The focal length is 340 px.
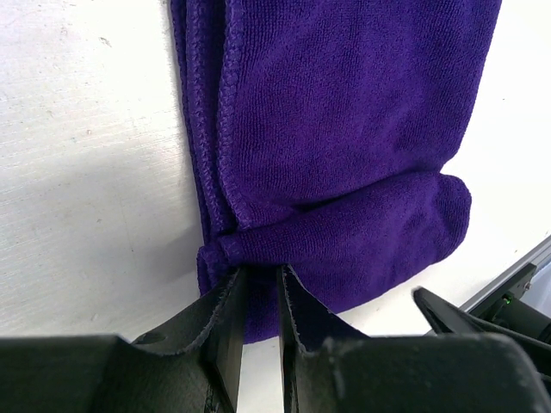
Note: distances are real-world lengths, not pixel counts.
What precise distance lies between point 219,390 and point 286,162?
0.088 metres

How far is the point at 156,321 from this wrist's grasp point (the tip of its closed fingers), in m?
0.056

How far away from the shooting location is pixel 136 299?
14.1 cm

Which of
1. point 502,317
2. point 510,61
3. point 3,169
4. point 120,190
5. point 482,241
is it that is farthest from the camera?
point 502,317

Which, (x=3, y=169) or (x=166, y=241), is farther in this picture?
(x=166, y=241)

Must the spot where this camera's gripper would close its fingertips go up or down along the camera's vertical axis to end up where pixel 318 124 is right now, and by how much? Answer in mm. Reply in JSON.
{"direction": "up", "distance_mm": 59}

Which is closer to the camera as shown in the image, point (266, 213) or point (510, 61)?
point (266, 213)

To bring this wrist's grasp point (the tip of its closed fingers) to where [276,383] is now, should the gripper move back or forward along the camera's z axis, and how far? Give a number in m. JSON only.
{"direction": "forward", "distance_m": 0.092}

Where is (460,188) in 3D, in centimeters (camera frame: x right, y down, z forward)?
(10.0, -1.1, 18.7)

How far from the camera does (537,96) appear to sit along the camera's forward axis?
26.9cm

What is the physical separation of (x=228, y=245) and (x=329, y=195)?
2.11 inches

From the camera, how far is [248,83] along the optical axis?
0.372 feet

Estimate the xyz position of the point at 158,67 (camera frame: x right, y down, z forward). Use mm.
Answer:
(-39, -45, 106)

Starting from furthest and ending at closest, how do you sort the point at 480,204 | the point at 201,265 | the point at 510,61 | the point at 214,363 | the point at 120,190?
the point at 480,204 > the point at 510,61 > the point at 201,265 > the point at 120,190 > the point at 214,363

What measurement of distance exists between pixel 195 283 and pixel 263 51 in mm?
103

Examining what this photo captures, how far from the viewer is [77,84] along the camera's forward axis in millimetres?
96

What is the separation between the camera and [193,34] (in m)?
0.102

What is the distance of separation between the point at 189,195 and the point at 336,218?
6.5cm

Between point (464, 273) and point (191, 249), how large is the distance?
12.91 inches

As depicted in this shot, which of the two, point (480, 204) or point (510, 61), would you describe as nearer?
point (510, 61)

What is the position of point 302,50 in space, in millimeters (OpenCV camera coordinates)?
(8, -57, 119)

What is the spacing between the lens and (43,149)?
99mm

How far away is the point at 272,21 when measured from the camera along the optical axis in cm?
10.8

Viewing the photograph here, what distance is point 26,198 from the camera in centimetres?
10.2

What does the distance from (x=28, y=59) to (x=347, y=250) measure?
134 mm

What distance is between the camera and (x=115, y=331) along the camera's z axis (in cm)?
14.2

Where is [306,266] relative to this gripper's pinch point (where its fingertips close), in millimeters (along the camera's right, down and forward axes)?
(19, 1, 4)
